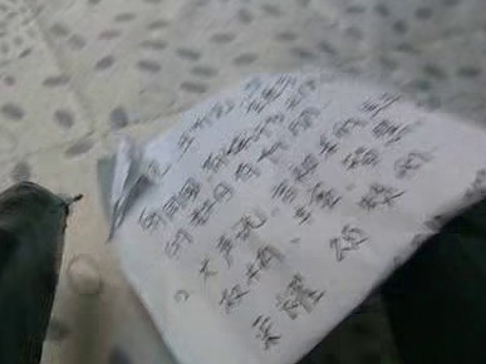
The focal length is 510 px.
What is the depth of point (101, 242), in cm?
11.3
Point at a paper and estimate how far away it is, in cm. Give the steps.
Pixel: (298, 186)
Opposite edges: (151, 312), (401, 99)
Apparent size = sqrt((401 - 151)^2 + (312 - 99)^2) = 328 px
Actual size ≈ 6.1 cm
Depth = focal length * actual size / apparent size = 510 * 6.1 / 328 = 9.5 cm
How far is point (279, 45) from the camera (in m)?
0.16
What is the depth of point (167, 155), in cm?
12.0
